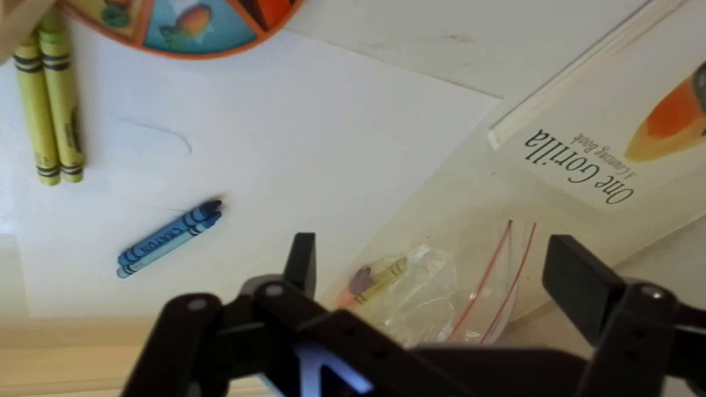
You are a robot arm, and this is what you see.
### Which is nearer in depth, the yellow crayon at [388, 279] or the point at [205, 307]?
point at [205, 307]

